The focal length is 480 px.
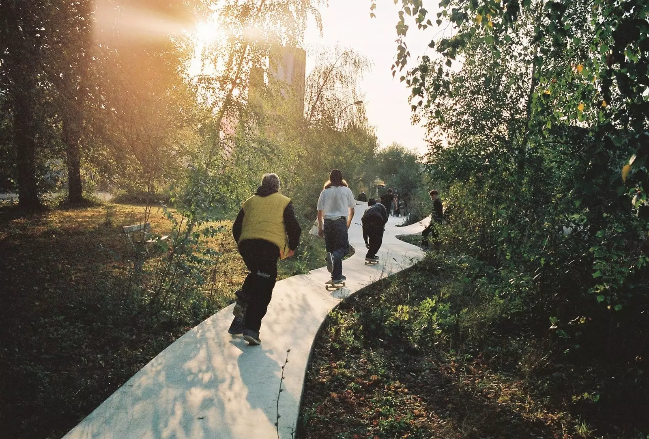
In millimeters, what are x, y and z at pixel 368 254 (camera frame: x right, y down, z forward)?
(1109, 871, 11961)

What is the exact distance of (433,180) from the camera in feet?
52.0

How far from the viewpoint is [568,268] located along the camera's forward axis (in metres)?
5.30

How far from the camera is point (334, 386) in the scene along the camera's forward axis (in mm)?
4824

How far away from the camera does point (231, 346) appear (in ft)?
17.7

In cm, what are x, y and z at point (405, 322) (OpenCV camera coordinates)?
(118, 149, 694)

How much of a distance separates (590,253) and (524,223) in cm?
172

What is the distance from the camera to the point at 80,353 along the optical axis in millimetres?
5129

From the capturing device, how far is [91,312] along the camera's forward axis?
6367 millimetres

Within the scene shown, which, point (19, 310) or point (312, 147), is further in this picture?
point (312, 147)

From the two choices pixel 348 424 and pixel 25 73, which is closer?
pixel 348 424

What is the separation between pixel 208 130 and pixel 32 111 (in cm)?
546

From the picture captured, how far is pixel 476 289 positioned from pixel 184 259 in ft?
16.3

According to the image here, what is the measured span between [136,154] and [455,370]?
787 centimetres

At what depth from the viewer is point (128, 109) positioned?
9.51 metres

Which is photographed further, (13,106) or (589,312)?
(13,106)

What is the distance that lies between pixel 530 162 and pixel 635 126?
472 cm

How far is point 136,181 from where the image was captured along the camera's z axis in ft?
39.9

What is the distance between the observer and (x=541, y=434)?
13.3 feet

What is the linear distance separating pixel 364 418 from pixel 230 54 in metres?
12.3

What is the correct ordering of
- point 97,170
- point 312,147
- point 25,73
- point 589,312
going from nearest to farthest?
point 589,312 < point 25,73 < point 97,170 < point 312,147

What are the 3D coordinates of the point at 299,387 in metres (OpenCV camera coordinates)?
(-0.23, 1.52, 4.36)

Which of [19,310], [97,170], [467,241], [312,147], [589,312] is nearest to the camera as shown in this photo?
[589,312]
